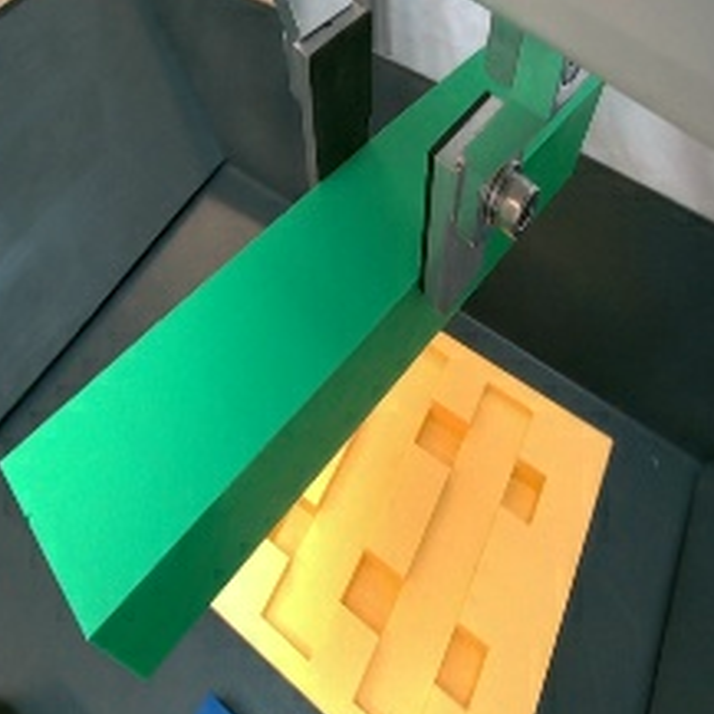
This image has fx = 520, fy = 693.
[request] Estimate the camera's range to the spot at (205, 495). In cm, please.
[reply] 10.3 cm.
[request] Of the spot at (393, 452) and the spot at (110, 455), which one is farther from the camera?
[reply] The spot at (393, 452).
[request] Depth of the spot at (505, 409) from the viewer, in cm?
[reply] 41.0 cm.
